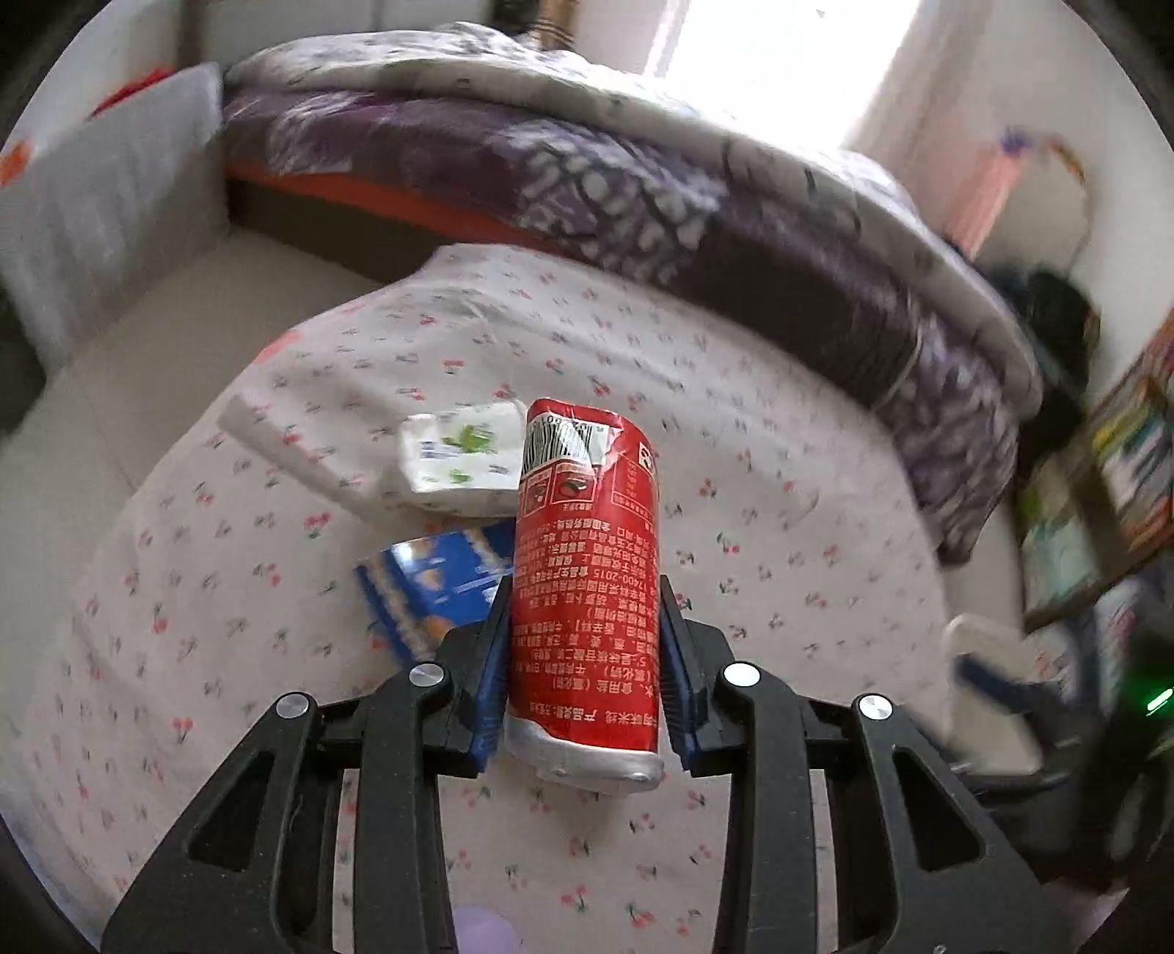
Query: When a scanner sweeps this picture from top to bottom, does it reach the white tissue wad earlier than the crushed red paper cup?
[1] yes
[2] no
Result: [1]
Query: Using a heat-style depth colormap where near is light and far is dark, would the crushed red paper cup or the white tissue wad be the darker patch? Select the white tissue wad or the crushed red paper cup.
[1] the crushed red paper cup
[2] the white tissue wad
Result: [2]
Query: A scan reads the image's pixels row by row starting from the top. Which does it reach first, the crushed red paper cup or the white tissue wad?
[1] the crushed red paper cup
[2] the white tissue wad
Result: [2]
